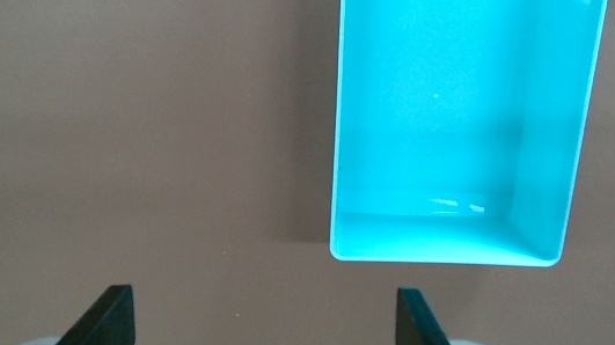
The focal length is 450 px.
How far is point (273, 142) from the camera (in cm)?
54.5
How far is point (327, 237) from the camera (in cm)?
57.2
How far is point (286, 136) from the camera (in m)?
0.542
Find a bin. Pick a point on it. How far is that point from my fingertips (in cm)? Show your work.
Where the fingertips would meet: pixel (269, 298), depth ~ 16.4 cm
Bin: pixel (558, 88), depth ~ 46.1 cm
Forward = object depth - fingertip depth = 46.1 - 16.4 = 29.7 cm
Right of the fingertips ~ 27.9 cm
Down from the fingertips ~ -10.8 cm
Total distance = sqrt(forward**2 + right**2 + down**2) = sqrt(29.7**2 + 27.9**2 + (-10.8)**2) = 42.2 cm
